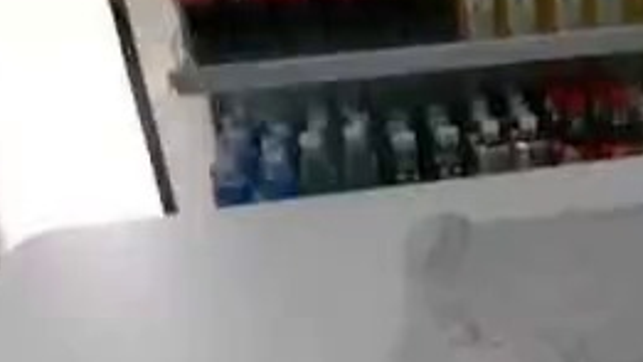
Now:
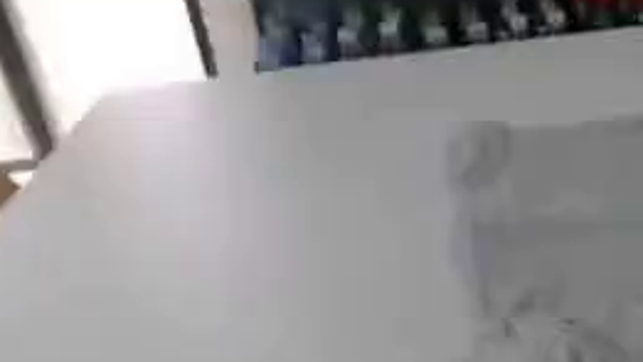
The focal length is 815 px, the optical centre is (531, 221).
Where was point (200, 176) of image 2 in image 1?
[133, 354]
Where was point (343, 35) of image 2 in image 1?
[306, 138]
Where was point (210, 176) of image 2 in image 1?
[145, 355]
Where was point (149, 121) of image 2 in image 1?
[77, 275]
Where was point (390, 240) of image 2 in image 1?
out of view
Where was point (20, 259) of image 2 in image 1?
out of view
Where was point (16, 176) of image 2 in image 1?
out of view
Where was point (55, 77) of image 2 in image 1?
out of view
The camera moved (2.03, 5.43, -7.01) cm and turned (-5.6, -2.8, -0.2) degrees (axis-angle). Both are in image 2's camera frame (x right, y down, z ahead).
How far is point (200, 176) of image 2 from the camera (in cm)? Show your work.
In image 1: (133, 354)
Lens distortion: small
Corrected for the turn = (133, 354) rotated by (5.6, 2.8, 0.2) degrees = (185, 270)
Parallax in y = 270 − 176 = 94 px
Pixels from centre = 270 − 221 = 49 px
Depth = (focal length × move down − pixels from centre × move ahead) ÷ parallax = (815 × 5.43 − 49 × (-7.01)) ÷ 94 = (4425.45 − (-343.49)) ÷ 94 = 4768.94 ÷ 94 = 50.7 cm
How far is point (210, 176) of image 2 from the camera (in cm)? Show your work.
In image 1: (145, 355)
Lens distortion: small
Corrected for the turn = (145, 355) rotated by (5.6, 2.8, 0.2) degrees = (196, 271)
Parallax in y = 271 − 176 = 95 px
Pixels from centre = 271 − 221 = 50 px
Depth = (focal length × move down − pixels from centre × move ahead) ÷ parallax = (815 × 5.43 − 50 × (-7.01)) ÷ 95 = (4425.45 − (-350.5)) ÷ 95 = 4775.95 ÷ 95 = 50.3 cm
